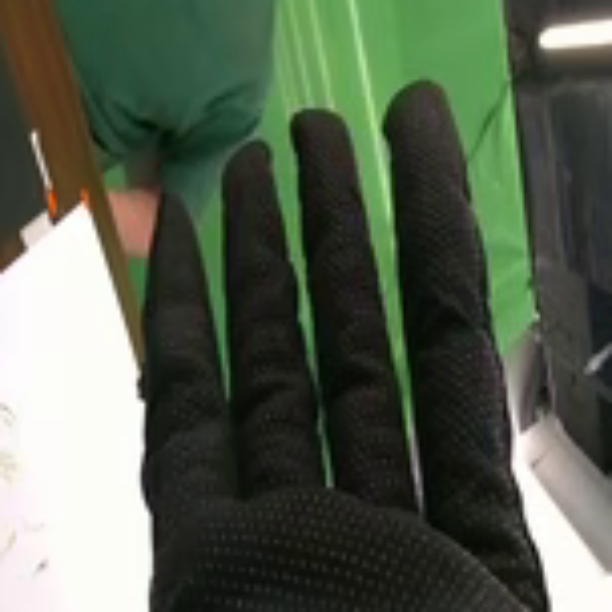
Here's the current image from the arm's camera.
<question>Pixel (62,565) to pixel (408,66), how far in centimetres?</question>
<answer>138.8 cm</answer>
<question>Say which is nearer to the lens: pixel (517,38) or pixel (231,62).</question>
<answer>Pixel (231,62)</answer>
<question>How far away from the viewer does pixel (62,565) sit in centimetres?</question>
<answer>26.3 cm</answer>
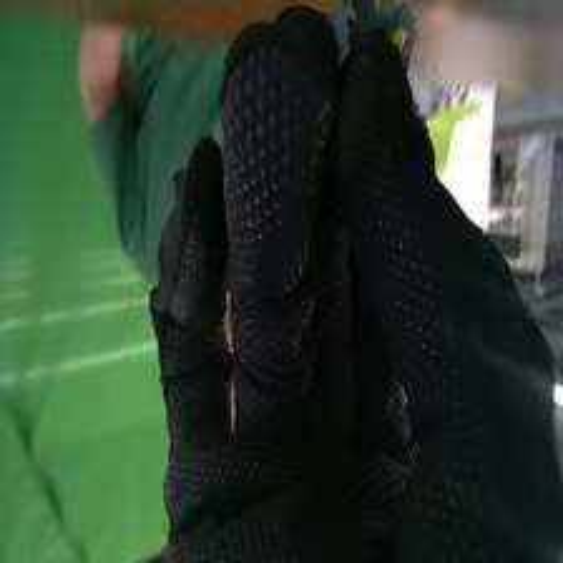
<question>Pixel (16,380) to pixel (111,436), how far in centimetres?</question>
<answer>33.9 cm</answer>
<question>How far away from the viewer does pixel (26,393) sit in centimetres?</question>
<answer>104.3 cm</answer>
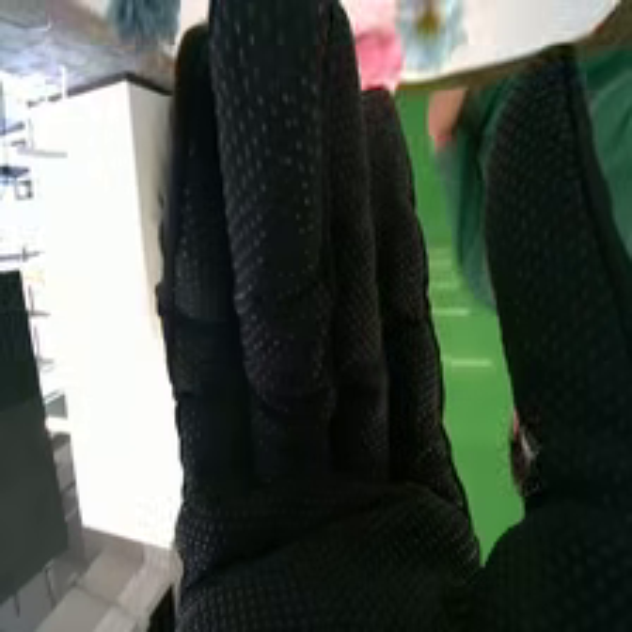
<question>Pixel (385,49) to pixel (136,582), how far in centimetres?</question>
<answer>306.7 cm</answer>
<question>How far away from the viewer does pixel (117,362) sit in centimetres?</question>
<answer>243.3 cm</answer>
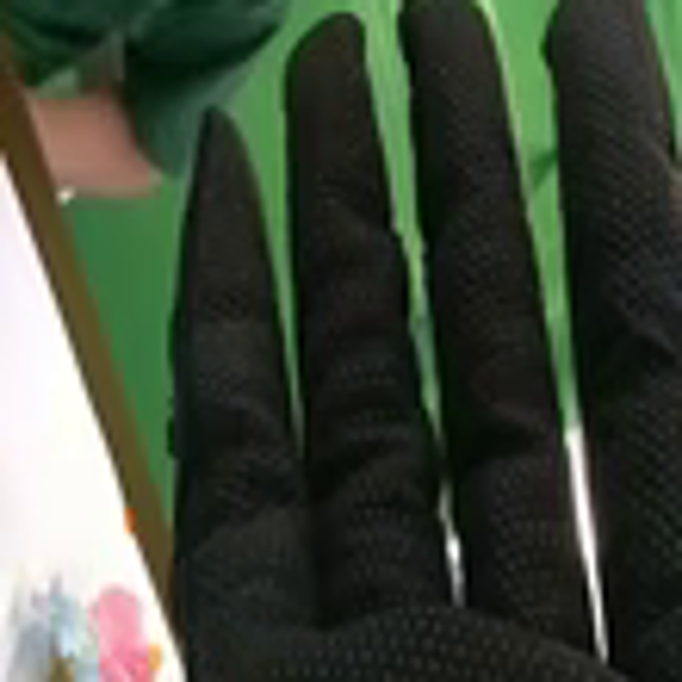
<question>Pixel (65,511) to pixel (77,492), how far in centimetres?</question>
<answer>1.8 cm</answer>
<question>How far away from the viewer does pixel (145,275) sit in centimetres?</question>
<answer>137.1 cm</answer>
